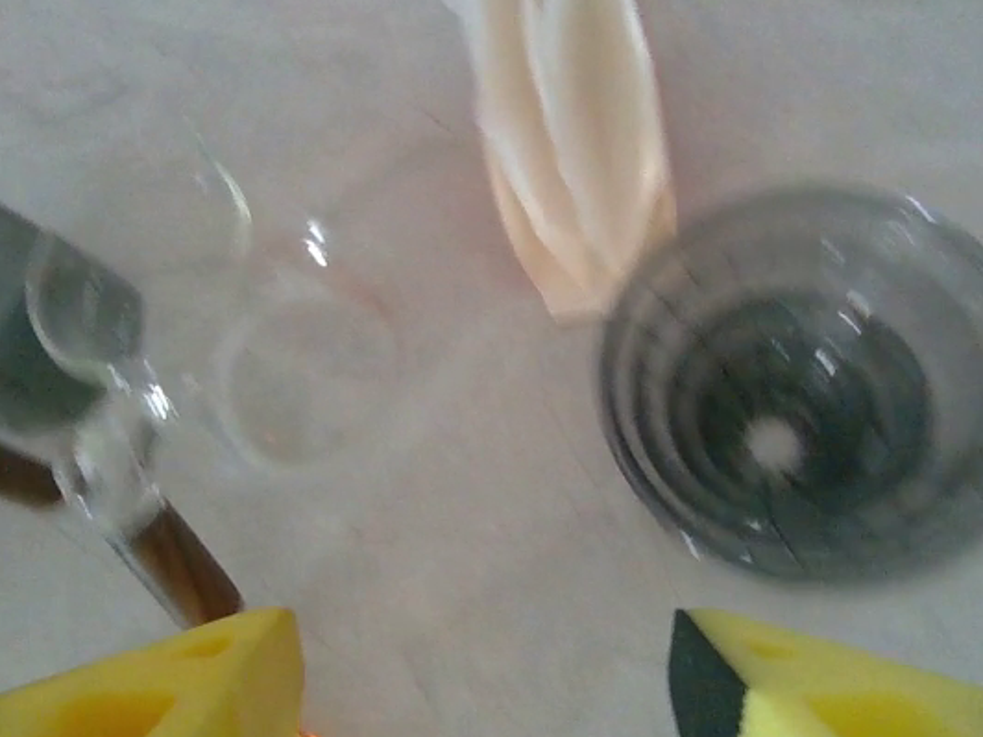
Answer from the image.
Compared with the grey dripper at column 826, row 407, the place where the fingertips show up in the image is lower.
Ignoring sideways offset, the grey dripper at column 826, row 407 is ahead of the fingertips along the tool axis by 14.0cm.
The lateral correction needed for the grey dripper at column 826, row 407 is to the right.
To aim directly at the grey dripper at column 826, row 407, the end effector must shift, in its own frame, down.
